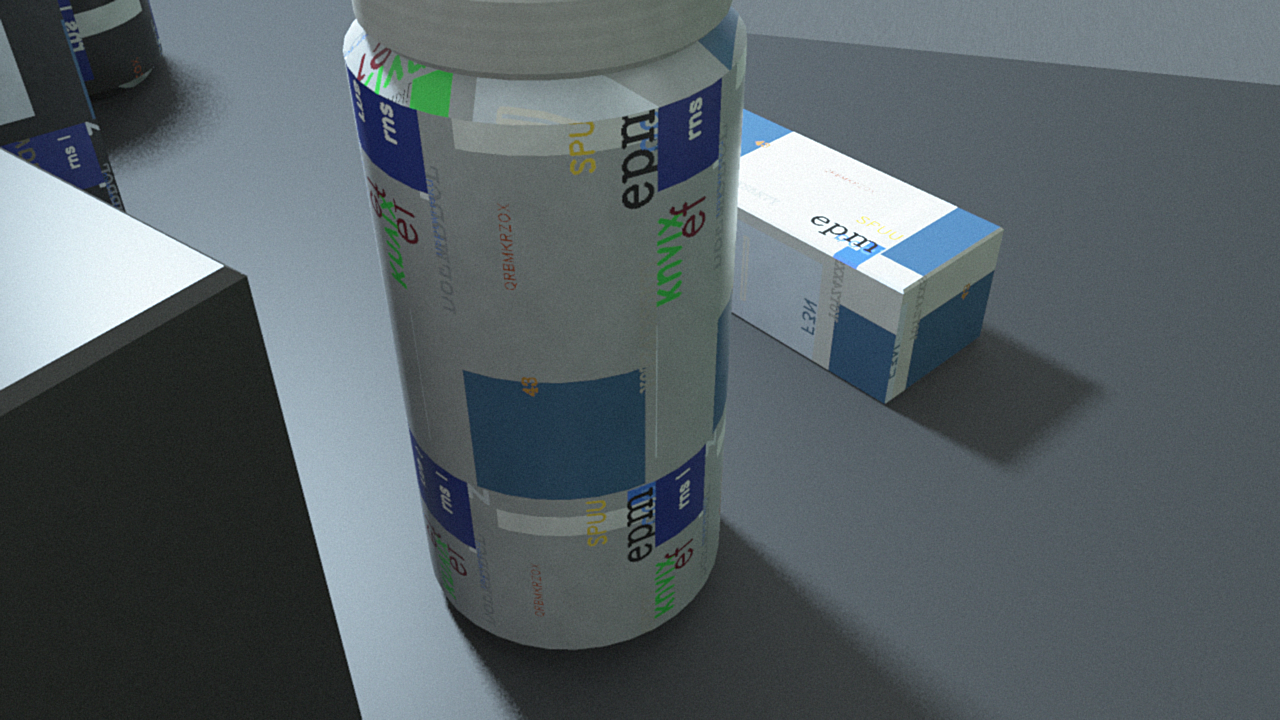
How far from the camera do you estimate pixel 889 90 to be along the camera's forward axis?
19.11 inches

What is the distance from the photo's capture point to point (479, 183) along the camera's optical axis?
0.606 feet

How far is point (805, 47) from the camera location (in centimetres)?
51.9

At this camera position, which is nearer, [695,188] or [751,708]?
[695,188]

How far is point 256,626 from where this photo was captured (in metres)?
0.199

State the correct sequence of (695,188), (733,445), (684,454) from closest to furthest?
(695,188) → (684,454) → (733,445)

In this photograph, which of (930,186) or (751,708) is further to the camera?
(930,186)

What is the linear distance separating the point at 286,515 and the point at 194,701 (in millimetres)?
34

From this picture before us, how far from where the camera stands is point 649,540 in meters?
0.242

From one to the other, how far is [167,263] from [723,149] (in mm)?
91

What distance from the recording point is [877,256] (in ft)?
1.041

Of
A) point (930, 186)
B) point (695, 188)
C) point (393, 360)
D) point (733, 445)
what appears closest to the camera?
point (695, 188)

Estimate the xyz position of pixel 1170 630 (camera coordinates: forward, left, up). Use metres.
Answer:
(0.268, -0.122, -0.062)

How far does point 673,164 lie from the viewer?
0.190 metres

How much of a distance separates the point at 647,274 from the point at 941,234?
0.152 m

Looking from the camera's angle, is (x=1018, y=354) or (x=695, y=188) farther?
(x=1018, y=354)

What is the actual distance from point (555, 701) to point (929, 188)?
251mm

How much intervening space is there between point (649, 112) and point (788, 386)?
0.548 ft

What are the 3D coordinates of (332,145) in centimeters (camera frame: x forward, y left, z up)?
(45.0, 11.9, 8.3)

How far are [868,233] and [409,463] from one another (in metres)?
0.142

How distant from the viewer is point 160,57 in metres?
0.499

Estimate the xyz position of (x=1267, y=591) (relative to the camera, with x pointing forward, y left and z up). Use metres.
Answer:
(0.277, -0.149, -0.055)

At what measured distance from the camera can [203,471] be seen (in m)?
0.176
